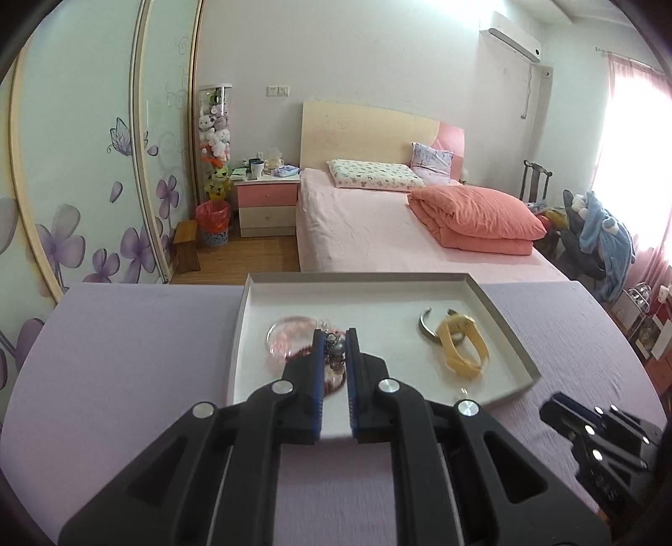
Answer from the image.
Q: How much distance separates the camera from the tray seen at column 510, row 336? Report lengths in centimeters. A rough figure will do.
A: 27 centimeters
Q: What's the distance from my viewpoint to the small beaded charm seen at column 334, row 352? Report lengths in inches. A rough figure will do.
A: 5 inches
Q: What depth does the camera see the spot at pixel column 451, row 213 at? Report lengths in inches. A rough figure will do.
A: 42 inches
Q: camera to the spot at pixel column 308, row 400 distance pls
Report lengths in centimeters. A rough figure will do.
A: 7 centimeters
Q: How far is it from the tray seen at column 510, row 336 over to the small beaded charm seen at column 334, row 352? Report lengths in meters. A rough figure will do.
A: 0.27 meters
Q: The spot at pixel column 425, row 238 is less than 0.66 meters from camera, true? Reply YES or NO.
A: NO
